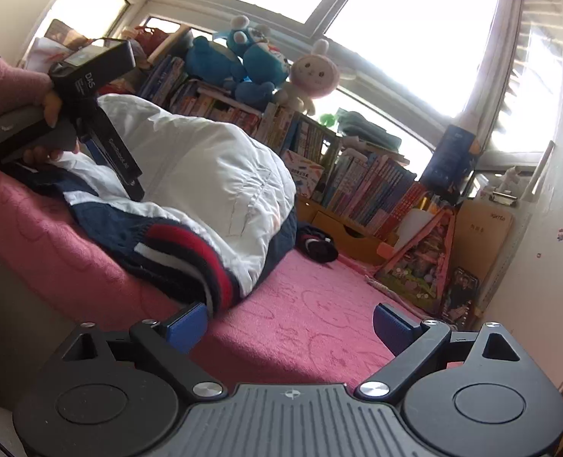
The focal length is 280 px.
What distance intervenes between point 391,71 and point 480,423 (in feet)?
3.570

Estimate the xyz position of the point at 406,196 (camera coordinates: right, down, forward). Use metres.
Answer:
(0.362, -0.097, 0.784)

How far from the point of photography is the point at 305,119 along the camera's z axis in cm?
78.8

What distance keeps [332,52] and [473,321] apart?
2.975ft

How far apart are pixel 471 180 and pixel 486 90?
0.428 m

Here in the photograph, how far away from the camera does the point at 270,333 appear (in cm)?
20.0

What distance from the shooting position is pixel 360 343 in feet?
0.845

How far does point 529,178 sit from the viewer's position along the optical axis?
21.72 inches

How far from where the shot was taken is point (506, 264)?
521 millimetres

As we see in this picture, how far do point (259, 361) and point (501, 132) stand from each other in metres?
1.132

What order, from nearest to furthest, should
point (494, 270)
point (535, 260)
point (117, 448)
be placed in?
point (117, 448), point (535, 260), point (494, 270)

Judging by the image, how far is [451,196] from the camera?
734mm

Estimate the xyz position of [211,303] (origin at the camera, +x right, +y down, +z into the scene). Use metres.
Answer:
(-0.046, 0.048, 0.179)

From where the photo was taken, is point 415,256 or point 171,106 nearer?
point 415,256

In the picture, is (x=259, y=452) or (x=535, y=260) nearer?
(x=259, y=452)

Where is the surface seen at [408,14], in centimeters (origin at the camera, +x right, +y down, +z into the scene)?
(49.4, -86.6, 82.8)

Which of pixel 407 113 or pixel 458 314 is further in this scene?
pixel 407 113

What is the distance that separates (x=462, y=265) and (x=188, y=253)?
2.256ft

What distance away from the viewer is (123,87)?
0.602 meters

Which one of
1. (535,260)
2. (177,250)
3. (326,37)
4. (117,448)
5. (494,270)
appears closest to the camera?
(117,448)

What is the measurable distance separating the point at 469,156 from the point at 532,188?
23.0cm

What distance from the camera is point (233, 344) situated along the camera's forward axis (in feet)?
0.560

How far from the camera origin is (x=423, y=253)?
1.957 feet
